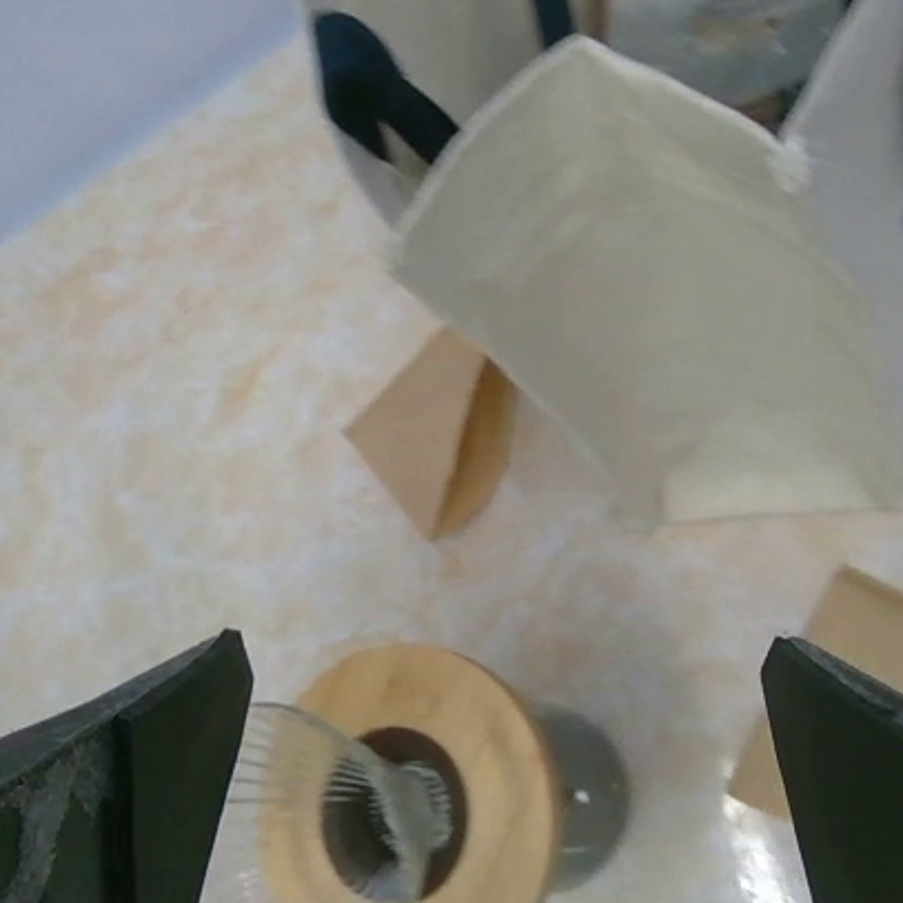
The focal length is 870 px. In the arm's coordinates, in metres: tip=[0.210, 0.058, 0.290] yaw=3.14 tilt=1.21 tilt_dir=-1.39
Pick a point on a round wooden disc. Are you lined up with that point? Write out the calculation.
Round wooden disc: at (435, 693)
Spot straight below the gripper: (780, 749)
Offset right in the image ≈ -0.094 m
Offset up in the image ≈ 0.014 m
Image right, in the arm's axes = (cos(yaw), sin(yaw)) = (cos(3.14), sin(3.14)) = (-1.000, 0.002)
Image up, in the arm's axes = (-sin(yaw), cos(yaw)) = (-0.002, -1.000)
Move = offset right · image right + offset up · image up = -0.094 · (-1.000, 0.002) + 0.014 · (-0.002, -1.000) = (0.094, -0.014) m
Goal = tip + move = (0.210, 0.058) + (0.094, -0.014) = (0.304, 0.044) m
Distance to move = √(0.094² + (-0.014)²) = 0.095 m
Lined up (within 0.02 m)? 0.095 ≥ 0.02, so no
